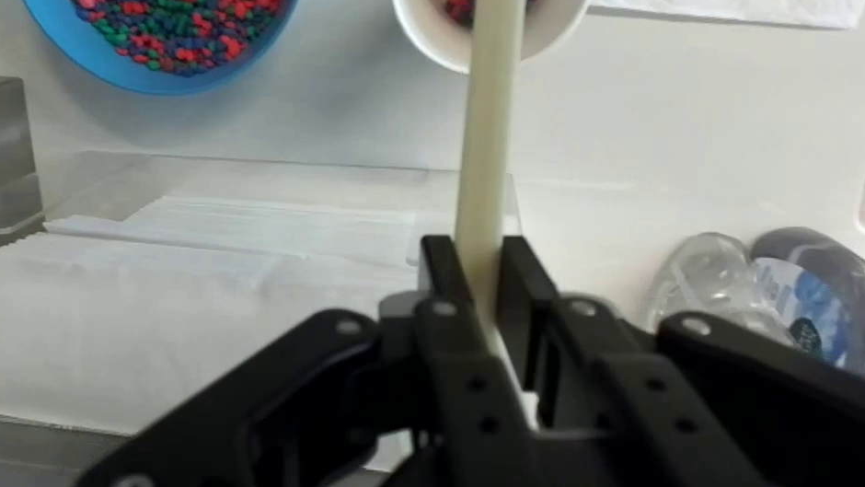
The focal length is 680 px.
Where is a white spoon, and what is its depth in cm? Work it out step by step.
Location: (489, 99)
Edges: (463, 137), (509, 140)
Apparent size = √((509 − 463)² + (140 − 137)²) = 46 px
Physical size ≈ 1.0 cm
Depth = focal length × physical size ÷ apparent size = 680 × 1.0 ÷ 46 = 14.8 cm
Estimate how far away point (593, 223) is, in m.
0.444
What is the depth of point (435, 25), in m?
0.366
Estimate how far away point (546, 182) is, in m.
0.439
